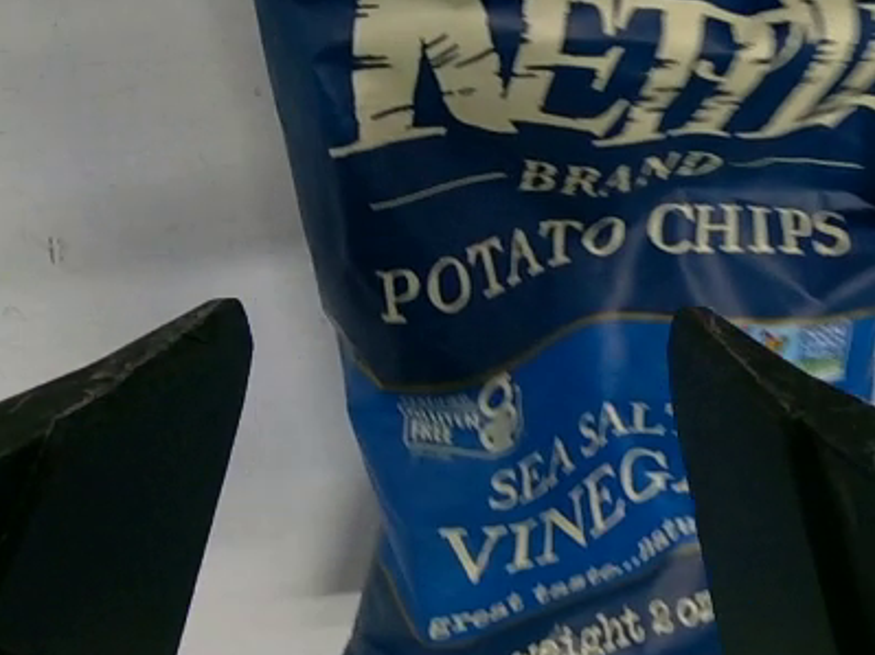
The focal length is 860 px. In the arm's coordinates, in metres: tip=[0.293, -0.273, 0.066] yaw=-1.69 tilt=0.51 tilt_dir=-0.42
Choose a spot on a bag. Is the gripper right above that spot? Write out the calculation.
Bag: pixel (577, 121)
Where the gripper would land: (450, 305)
Error right in the image: about 0.022 m
Error up in the image: about 0.032 m
Image right, in the arm's axes = (cos(yaw), sin(yaw)) = (cos(-1.69), sin(-1.69)) = (-0.119, -0.993)
Image up, in the arm's axes = (-sin(yaw), cos(yaw)) = (0.993, -0.119)
Move = error right * image right + error up * image up = 0.022 * (-0.119, -0.993) + 0.032 * (0.993, -0.119) = (0.029, -0.026) m
Goal = tip + move = (0.293, -0.273) + (0.029, -0.026) = (0.322, -0.299) m
Length of the move = sqrt(0.029^2 + (-0.026)^2) = 0.039 m
Lined up (within 0.02 m)? 0.039 >= 0.02, so no
